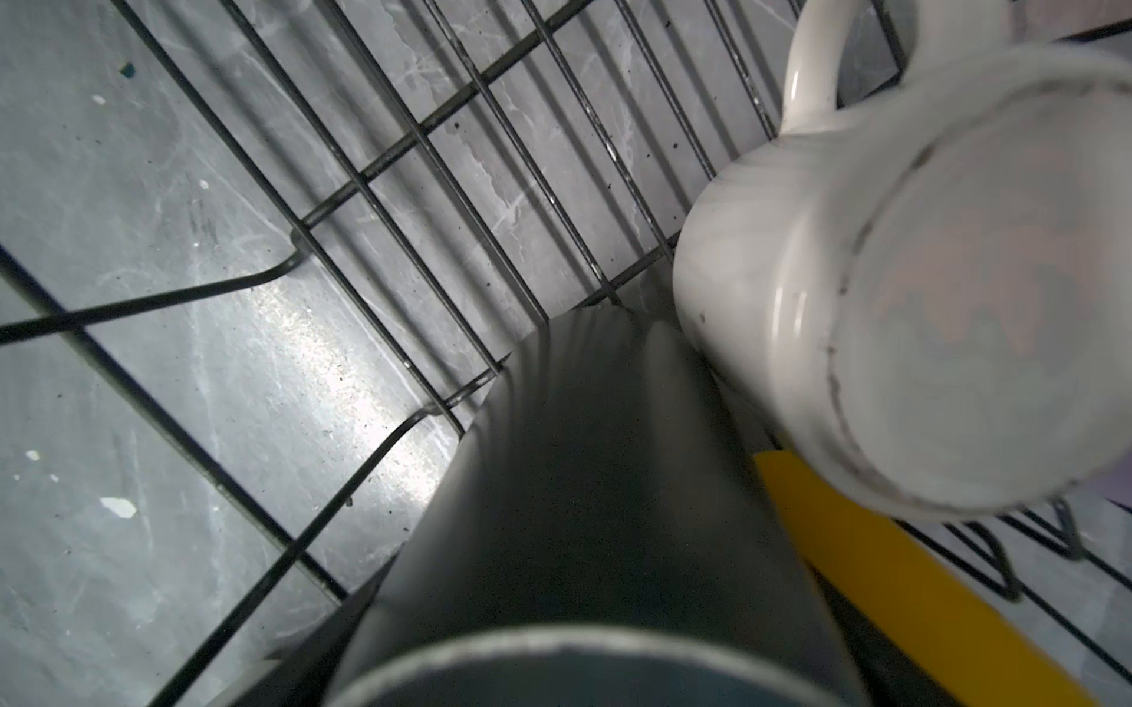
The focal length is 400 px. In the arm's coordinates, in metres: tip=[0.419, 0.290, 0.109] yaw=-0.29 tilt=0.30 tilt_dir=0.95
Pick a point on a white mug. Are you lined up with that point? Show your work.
White mug: at (902, 276)
Going straight down, the gripper lands at: (568, 420)
Offset right in the picture ~ 0.050 m
Offset up in the picture ~ 0.064 m
Picture right, in the arm's axes = (cos(yaw), sin(yaw)) = (cos(-0.29), sin(-0.29)) = (0.958, -0.286)
Picture up, in the arm's axes = (-sin(yaw), cos(yaw)) = (0.286, 0.958)
Move = offset right * picture right + offset up * picture up = 0.050 * (0.958, -0.286) + 0.064 * (0.286, 0.958) = (0.066, 0.047) m
Target = tip + move = (0.419, 0.290) + (0.066, 0.047) = (0.485, 0.337) m
Length of the move = sqrt(0.066**2 + 0.047**2) = 0.081 m
Lined up (within 0.02 m)? 0.081 >= 0.02, so no
